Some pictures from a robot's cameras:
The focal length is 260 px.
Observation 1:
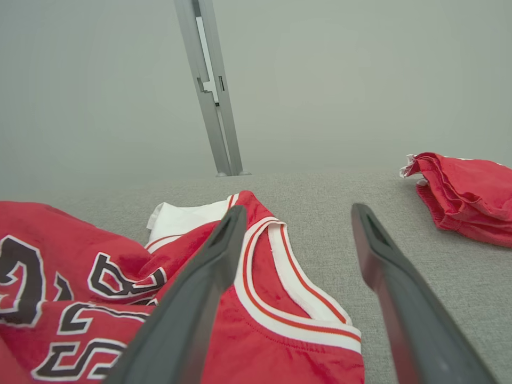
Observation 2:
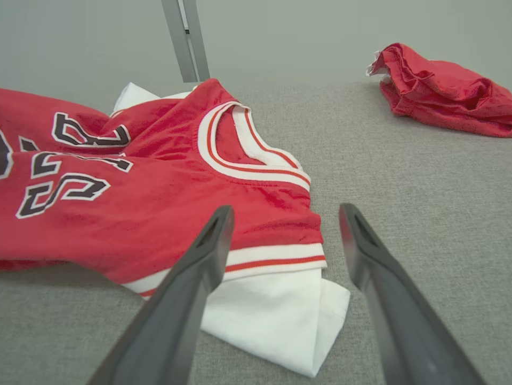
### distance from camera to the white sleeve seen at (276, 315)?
Approx. 14.7 centimetres.

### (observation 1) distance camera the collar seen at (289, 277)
Approx. 23.7 centimetres.

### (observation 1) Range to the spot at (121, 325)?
Approx. 18.4 centimetres.

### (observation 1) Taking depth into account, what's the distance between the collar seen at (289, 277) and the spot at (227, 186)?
Approx. 22.1 centimetres.

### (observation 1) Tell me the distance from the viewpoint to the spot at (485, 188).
Approx. 25.3 centimetres.

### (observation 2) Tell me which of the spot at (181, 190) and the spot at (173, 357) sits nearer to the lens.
The spot at (173, 357).

